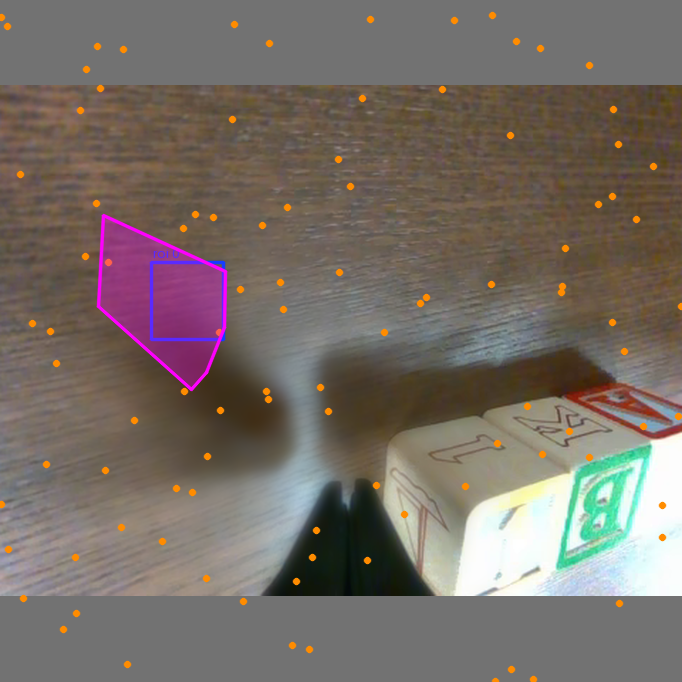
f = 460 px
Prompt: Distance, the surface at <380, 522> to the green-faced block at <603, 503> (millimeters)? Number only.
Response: 69

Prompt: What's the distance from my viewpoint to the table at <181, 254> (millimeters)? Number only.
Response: 83

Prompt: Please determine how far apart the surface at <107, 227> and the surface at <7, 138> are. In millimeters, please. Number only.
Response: 17

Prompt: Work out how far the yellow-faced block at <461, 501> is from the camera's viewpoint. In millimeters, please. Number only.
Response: 92

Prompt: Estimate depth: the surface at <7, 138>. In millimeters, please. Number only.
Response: 68

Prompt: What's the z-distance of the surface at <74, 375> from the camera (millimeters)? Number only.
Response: 81

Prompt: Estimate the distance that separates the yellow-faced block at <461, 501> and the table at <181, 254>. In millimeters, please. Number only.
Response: 72

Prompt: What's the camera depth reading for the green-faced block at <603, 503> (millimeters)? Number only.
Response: 110

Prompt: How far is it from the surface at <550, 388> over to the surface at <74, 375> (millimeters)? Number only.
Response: 123

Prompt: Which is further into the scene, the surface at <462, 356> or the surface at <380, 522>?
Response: surface at <462, 356>

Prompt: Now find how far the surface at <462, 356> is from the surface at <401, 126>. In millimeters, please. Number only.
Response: 57

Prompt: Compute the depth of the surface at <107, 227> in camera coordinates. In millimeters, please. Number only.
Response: 77

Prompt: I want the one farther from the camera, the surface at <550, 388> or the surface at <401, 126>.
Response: surface at <550, 388>

